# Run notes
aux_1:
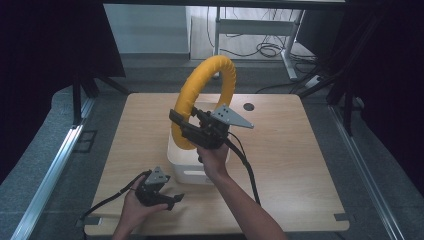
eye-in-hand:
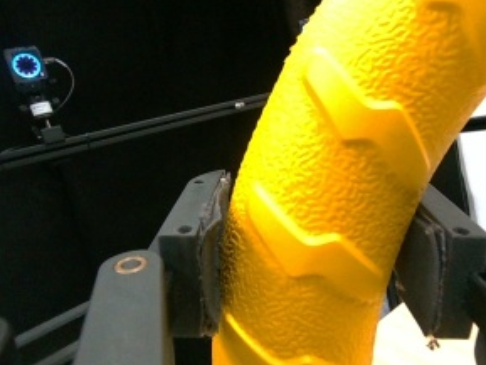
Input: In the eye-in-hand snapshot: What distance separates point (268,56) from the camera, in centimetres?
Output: 128.5 cm
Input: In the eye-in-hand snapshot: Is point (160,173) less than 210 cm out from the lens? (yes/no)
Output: yes
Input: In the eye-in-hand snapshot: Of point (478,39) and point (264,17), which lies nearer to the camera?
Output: point (478,39)
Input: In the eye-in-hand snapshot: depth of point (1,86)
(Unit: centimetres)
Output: 92.4 cm
